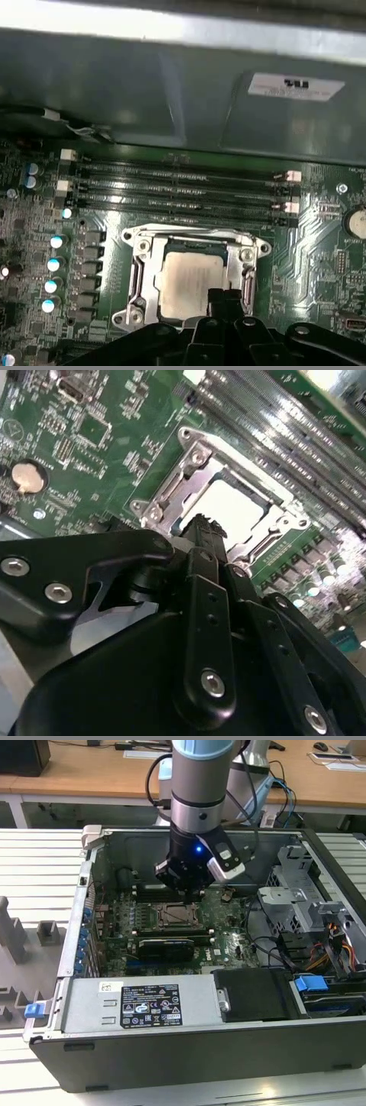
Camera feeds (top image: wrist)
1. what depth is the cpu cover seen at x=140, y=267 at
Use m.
Maybe 0.202 m.
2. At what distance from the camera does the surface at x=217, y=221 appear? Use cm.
20.6 cm from the camera.
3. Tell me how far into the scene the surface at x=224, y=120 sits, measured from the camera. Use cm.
Around 14.9 cm.
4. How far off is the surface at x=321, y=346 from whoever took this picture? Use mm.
Maybe 96 mm.
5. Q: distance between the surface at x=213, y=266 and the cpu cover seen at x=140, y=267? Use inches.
Roughly 1.9 in in a straight line.
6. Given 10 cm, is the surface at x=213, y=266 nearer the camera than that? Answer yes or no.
No.
